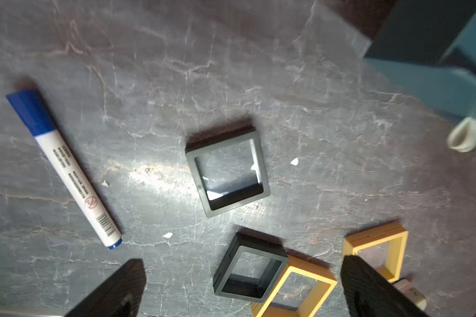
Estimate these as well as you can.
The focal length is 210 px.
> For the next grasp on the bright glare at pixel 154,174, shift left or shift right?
Left.
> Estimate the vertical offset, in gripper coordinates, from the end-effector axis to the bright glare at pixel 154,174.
Down 2.4 centimetres.
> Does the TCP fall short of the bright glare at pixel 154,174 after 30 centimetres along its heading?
No.
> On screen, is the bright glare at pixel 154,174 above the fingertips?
Yes.
